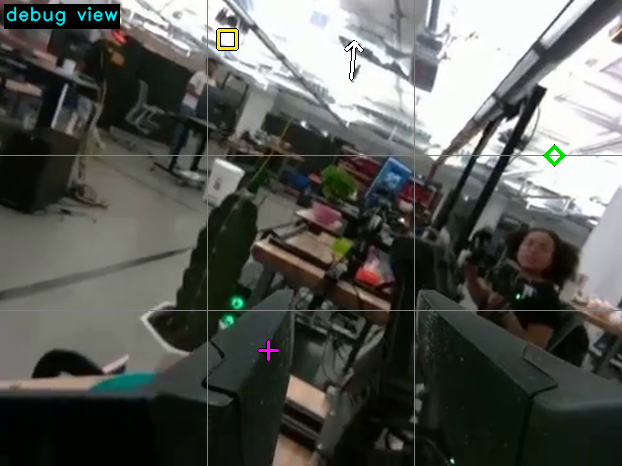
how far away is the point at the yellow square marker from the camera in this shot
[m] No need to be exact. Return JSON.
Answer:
{"estimate_m": 4.9}
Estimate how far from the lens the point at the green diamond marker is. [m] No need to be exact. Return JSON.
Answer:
{"estimate_m": 4.4}
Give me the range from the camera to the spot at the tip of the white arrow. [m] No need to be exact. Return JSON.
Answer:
{"estimate_m": 4.7}
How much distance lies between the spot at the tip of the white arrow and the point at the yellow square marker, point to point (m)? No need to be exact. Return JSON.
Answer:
{"estimate_m": 1.5}
